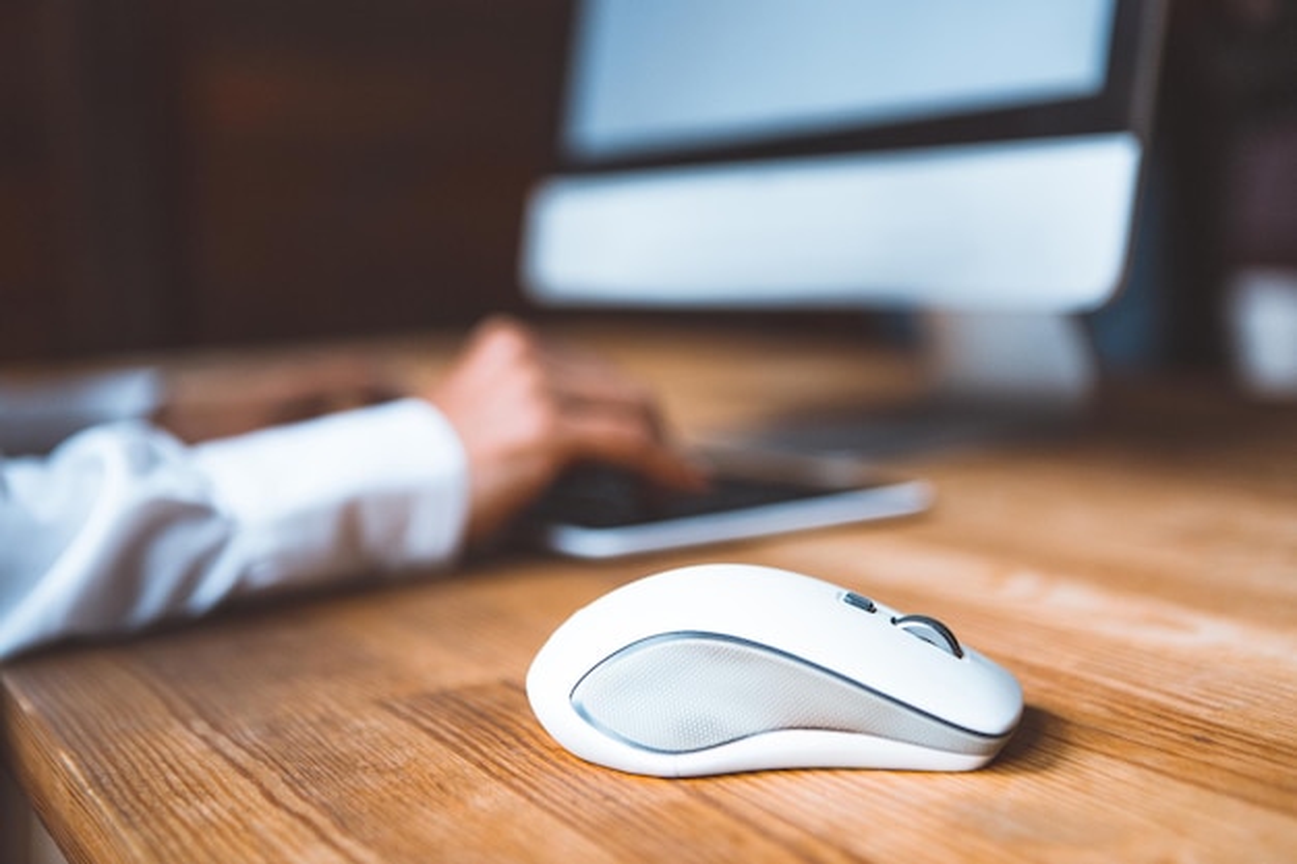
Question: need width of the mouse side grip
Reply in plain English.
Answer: 0.019 metres wide.

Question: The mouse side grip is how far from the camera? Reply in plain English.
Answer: Roughly 0.395 metres from the viewpoint.

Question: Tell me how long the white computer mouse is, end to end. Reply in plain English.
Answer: It's 0.100 metres long.

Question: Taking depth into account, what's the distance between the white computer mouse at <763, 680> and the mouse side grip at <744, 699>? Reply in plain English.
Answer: Somewhere around 0.006 metres.

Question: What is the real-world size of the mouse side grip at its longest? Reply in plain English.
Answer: It measures roughly 0.087 metres.

